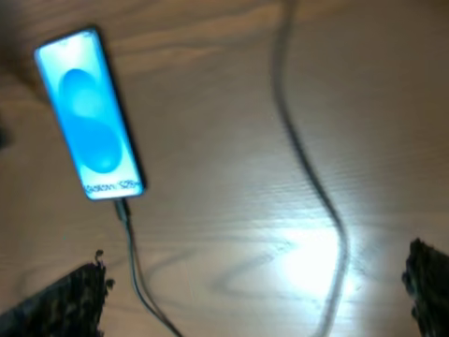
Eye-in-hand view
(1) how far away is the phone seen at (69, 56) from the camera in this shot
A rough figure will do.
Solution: 28 cm.
